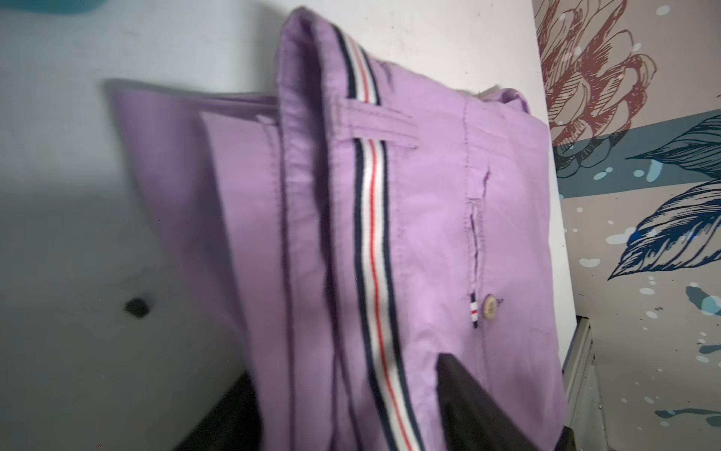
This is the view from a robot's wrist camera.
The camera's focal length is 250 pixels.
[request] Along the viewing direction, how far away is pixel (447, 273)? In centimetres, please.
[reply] 13.6 centimeters
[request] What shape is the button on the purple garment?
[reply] round
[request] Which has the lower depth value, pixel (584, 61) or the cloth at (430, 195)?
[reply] The cloth at (430, 195)
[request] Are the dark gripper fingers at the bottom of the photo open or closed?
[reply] open
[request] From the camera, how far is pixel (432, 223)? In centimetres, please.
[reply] 12.5 centimeters
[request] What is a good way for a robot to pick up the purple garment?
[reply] pinch a fold and lift gently
